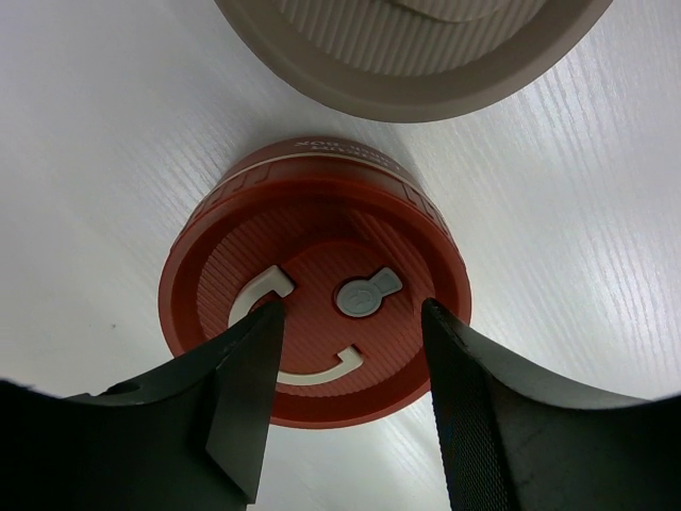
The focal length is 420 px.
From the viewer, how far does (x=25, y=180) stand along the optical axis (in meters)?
0.18

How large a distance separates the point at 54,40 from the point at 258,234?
0.11m

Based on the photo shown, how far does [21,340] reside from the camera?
0.23 metres

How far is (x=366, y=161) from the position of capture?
148 millimetres

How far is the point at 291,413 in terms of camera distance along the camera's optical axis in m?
0.18

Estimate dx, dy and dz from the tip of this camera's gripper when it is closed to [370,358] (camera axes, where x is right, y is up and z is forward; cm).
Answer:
(0.9, -2.1, 1.6)

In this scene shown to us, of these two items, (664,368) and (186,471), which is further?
(664,368)

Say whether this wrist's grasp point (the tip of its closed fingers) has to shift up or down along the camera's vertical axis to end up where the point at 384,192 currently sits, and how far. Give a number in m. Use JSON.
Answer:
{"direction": "up", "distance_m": 0.040}

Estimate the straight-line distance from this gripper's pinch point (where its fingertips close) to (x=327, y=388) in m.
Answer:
0.04

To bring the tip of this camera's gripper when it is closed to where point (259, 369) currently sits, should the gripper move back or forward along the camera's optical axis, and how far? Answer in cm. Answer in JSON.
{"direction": "back", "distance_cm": 3.5}

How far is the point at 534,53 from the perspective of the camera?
0.366 feet

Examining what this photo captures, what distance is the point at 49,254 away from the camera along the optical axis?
0.668 feet

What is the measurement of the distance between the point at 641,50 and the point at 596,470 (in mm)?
189

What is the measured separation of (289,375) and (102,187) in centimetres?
12.1

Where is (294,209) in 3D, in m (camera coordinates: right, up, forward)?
(-0.017, 0.015, 0.137)

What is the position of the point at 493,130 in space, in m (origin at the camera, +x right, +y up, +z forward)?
(0.065, 0.056, 0.183)

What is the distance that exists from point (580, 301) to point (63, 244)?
0.899 feet

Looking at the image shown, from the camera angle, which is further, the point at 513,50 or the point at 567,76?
the point at 567,76

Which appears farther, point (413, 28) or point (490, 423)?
point (413, 28)

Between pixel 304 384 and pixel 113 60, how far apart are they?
152 millimetres

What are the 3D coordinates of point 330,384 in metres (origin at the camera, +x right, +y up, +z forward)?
(-0.007, -0.054, 0.173)

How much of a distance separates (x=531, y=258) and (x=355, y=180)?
0.421ft

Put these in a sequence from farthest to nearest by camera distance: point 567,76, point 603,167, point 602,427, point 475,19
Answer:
point 603,167 > point 567,76 > point 475,19 > point 602,427

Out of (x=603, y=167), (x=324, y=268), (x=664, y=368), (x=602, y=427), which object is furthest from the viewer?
(x=664, y=368)

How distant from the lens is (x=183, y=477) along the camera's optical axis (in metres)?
0.07

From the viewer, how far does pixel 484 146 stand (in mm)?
187

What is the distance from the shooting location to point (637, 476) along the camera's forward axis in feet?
0.13
